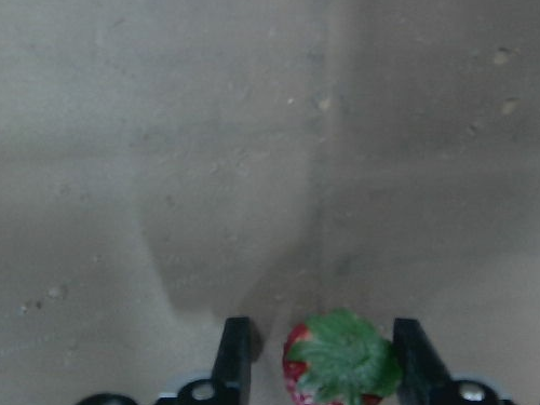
What's the straight distance from point (5, 348) over to point (382, 318), in inches? Answer in JSON. Answer: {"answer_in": 4.4}
How far back from the lens is point (382, 318), in inches? Answer in JSON. Answer: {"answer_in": 6.2}
Tell me if point (76, 211) is beyond 10 inches from the camera. Answer in JSON. Answer: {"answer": false}
What's the camera's distance to point (266, 160), in inches? Answer in JSON. Answer: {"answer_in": 5.4}
Which of point (5, 348) or point (2, 88) is the shorter distance from the camera? Answer in JSON. Answer: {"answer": "point (2, 88)"}
Find the distance between point (334, 376) and the camera. Give it in inches. Answer in JSON. Answer: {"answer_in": 5.3}
Point (504, 181) is how far from the camera, in inches? Answer in JSON. Answer: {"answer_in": 5.9}
Roughly how far is point (334, 376) from point (2, 88) in the actual scene, in inches? Answer in JSON. Answer: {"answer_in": 4.4}
